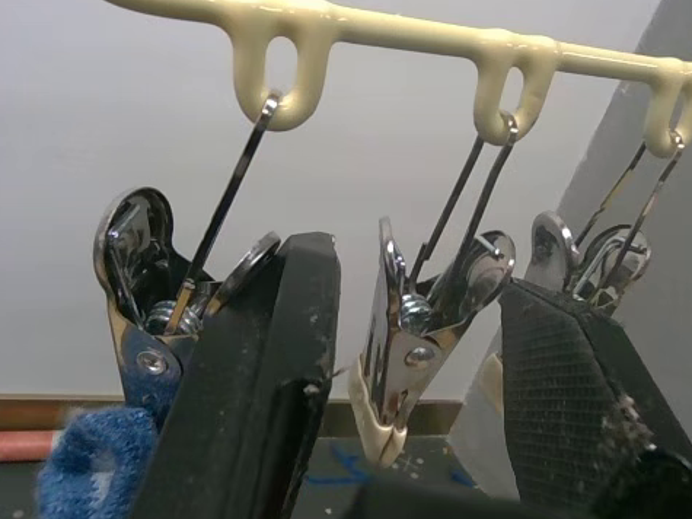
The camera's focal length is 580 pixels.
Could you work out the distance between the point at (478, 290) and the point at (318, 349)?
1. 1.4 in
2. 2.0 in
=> 2. 2.0 in
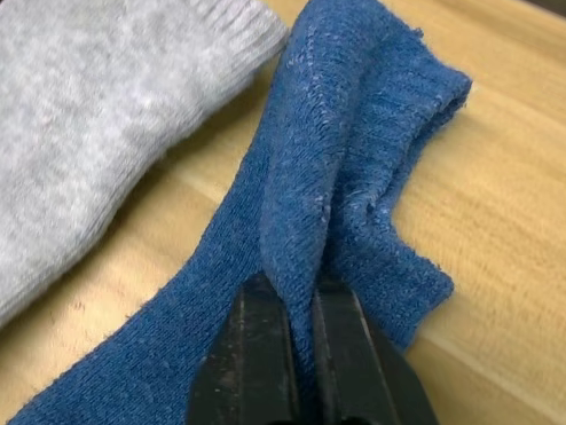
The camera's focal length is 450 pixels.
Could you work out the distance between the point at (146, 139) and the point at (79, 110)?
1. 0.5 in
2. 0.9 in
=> 2. 0.9 in
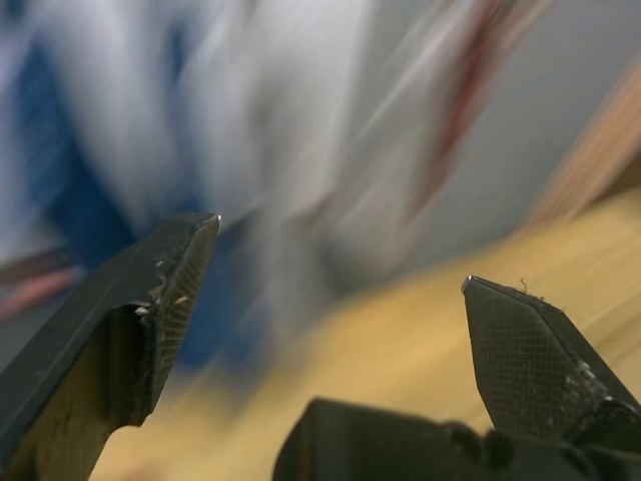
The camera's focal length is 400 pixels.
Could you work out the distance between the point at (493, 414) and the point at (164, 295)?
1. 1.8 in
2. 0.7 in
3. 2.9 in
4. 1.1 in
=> 3. 2.9 in
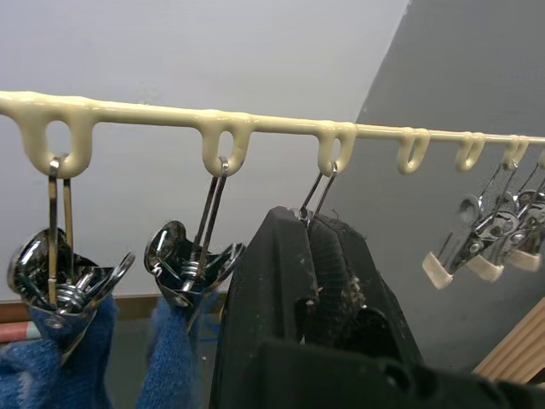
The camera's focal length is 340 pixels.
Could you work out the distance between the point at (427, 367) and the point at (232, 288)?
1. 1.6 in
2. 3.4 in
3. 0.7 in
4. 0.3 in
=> 1. 1.6 in
